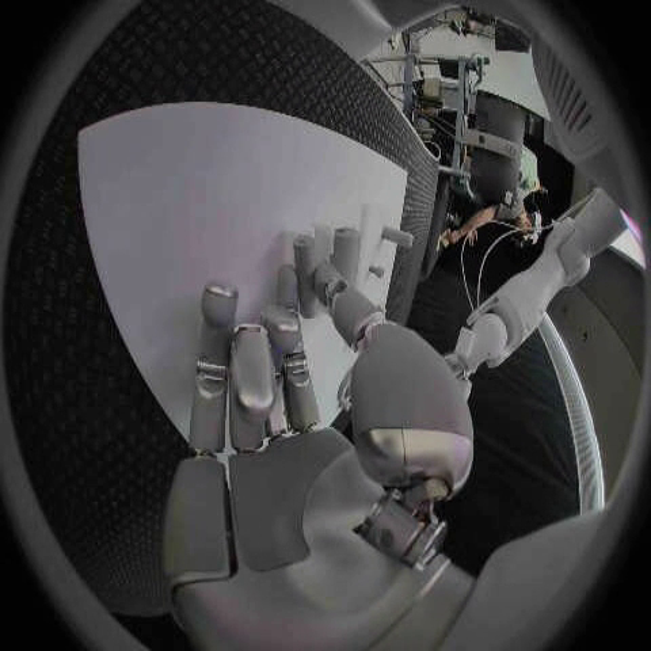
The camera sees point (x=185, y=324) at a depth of 0.093 m.
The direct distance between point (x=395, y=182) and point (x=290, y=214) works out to 0.211 m.
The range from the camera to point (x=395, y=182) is 0.238 m.
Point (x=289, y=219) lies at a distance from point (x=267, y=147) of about 0.045 m.
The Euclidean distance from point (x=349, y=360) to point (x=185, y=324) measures 0.261 m.
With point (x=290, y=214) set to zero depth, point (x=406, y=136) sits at 0.103 m.
